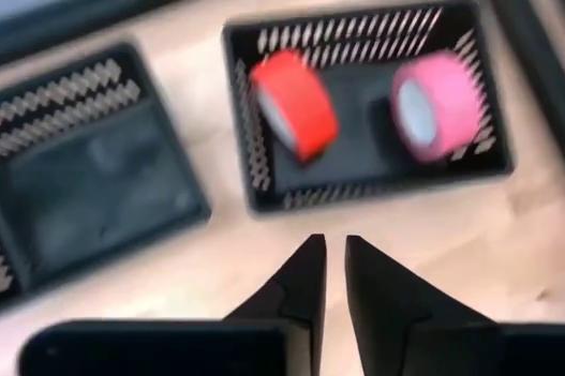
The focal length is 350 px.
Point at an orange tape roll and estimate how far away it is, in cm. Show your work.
Pixel: (294, 102)
Edge pixels: (269, 58), (322, 151)
Size in pixels = sqrt((322 - 269)^2 + (151 - 58)^2) = 107 px
Physical size: about 6.1 cm
Depth = focal length * physical size / size in pixels = 350 * 6.1 / 107 = 20.0 cm
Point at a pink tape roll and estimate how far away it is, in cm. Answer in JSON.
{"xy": [434, 92], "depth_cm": 19.3}
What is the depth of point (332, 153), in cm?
24.9
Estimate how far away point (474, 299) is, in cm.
24.8
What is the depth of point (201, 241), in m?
0.24
